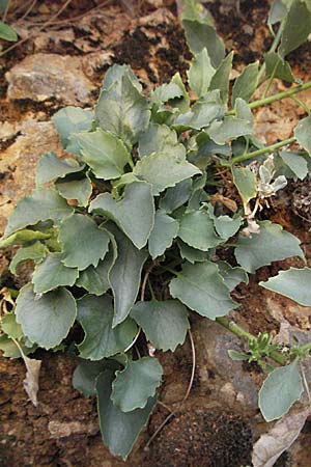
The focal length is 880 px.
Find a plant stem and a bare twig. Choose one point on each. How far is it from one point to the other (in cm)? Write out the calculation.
Plant stem: at (259, 152), depth ≈ 81.1 cm
Bare twig: at (184, 397), depth ≈ 79.1 cm
Offset across the image ≈ 23.2 cm
Depth offset = 81.1 - 79.1 = 2.0 cm
Straight-line distance = sqrt(offset across the image^2 + depth offset^2) = sqrt(23.2^2 + 2.0^2) = 23.3 cm
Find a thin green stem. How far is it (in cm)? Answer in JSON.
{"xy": [249, 337], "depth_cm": 74.6}
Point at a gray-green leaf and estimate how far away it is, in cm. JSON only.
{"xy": [118, 419], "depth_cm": 73.9}
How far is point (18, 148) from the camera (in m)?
0.84
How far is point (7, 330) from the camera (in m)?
0.75
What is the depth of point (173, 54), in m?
0.92
